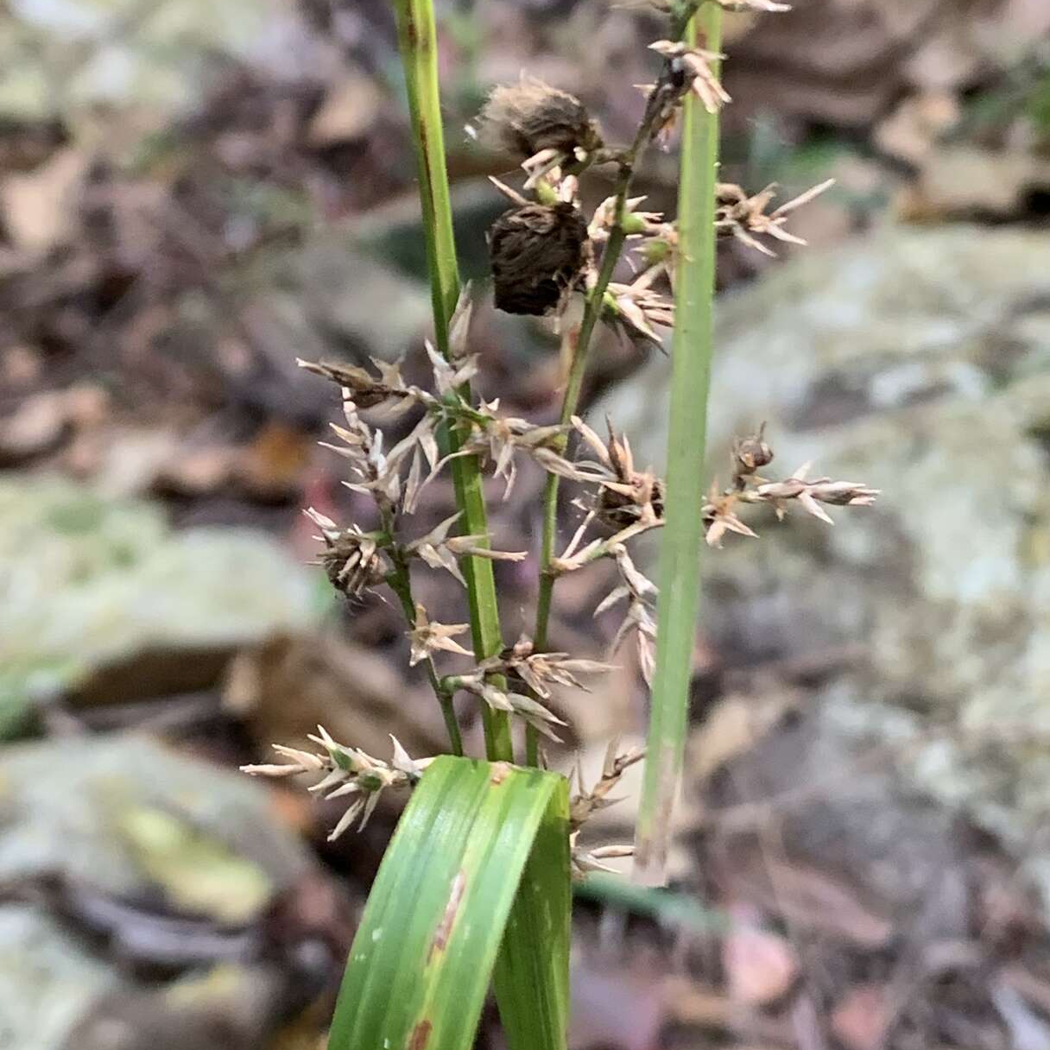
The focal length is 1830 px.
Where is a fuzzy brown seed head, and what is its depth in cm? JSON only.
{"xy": [540, 123], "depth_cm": 18.8}
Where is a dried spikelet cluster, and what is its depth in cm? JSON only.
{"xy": [559, 448], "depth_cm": 19.1}
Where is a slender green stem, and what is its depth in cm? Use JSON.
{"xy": [408, 25], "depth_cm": 18.8}
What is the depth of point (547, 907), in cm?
20.7
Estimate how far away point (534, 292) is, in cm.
19.1
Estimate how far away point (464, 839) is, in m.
0.189
